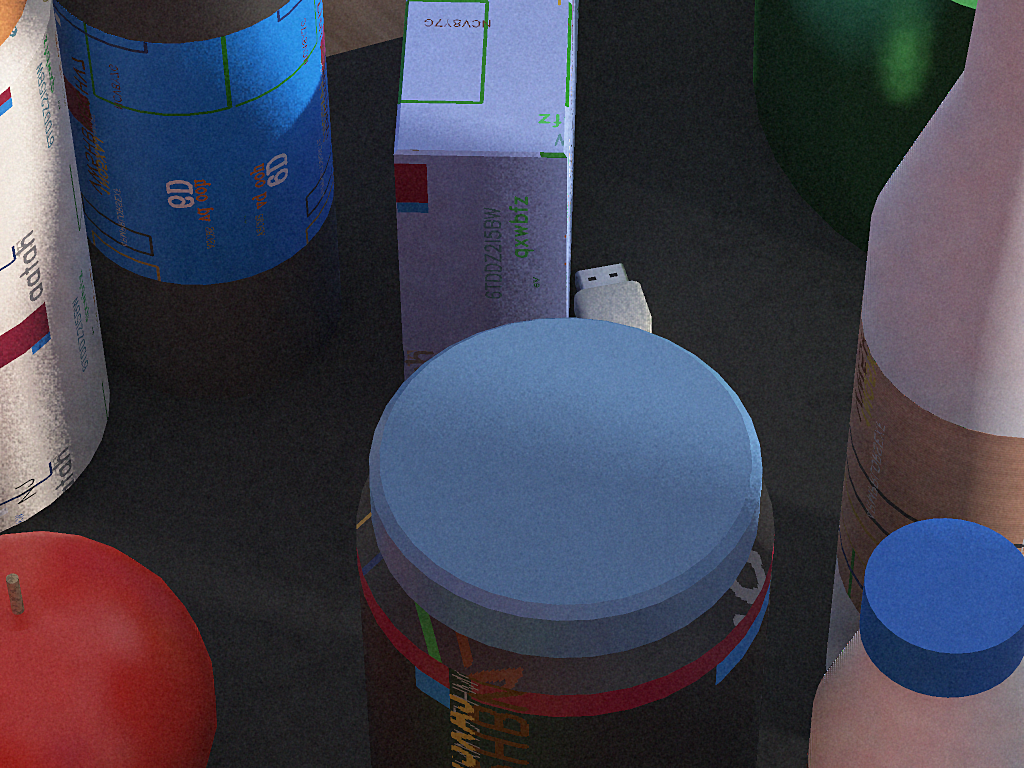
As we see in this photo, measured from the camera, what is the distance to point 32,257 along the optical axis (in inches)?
28.81

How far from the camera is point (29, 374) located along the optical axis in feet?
2.470

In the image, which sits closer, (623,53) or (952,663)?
(952,663)

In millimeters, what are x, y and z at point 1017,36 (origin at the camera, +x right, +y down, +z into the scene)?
(88, -61, 602)

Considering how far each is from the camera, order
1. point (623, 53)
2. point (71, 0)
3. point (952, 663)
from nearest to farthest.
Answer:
1. point (952, 663)
2. point (71, 0)
3. point (623, 53)

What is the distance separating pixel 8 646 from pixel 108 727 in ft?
0.084

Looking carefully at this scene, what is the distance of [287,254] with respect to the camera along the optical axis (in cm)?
78.8

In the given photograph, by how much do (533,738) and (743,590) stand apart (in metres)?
0.047

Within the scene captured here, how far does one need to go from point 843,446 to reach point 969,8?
108 mm

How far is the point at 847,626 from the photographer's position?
73.2cm

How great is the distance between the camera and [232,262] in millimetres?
780

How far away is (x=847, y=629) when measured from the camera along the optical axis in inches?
28.82

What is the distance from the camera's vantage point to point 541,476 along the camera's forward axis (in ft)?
2.055

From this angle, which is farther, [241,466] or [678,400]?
[241,466]

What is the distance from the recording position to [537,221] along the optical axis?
75.6 centimetres

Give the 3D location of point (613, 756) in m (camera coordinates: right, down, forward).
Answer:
(0.019, 0.069, 0.635)

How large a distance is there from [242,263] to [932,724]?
0.767 ft

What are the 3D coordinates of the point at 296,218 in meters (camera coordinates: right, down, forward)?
(-0.049, -0.038, 0.783)

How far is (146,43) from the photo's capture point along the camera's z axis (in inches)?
28.67

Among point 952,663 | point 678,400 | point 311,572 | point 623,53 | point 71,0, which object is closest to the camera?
point 952,663

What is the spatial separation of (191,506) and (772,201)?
16.8 centimetres

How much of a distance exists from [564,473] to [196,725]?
11.7 cm
